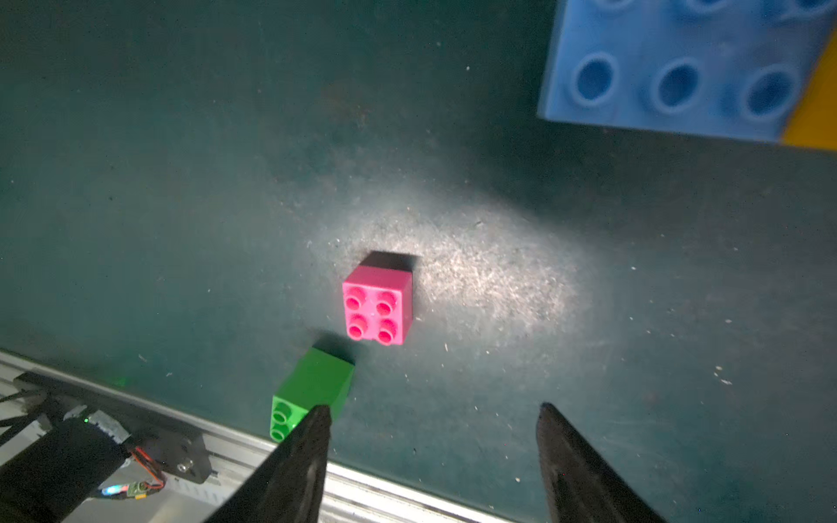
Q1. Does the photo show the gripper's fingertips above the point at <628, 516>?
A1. Yes.

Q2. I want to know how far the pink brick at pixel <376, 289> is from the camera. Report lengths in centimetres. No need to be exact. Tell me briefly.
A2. Maybe 15 centimetres.

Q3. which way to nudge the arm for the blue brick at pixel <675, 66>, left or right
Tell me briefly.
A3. Confirmed: right.

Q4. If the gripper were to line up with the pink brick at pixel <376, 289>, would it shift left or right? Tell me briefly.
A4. Going by the photo, left.

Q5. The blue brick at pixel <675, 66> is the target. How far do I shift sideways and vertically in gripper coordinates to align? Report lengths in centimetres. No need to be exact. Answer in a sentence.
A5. Move the gripper 5 centimetres to the right and 9 centimetres up.

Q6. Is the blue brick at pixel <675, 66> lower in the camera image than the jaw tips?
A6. No.

